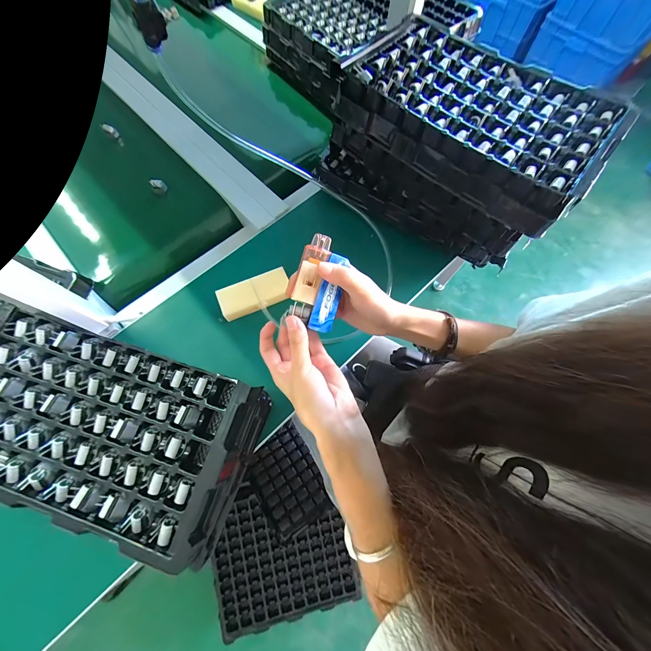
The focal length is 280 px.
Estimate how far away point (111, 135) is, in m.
0.622
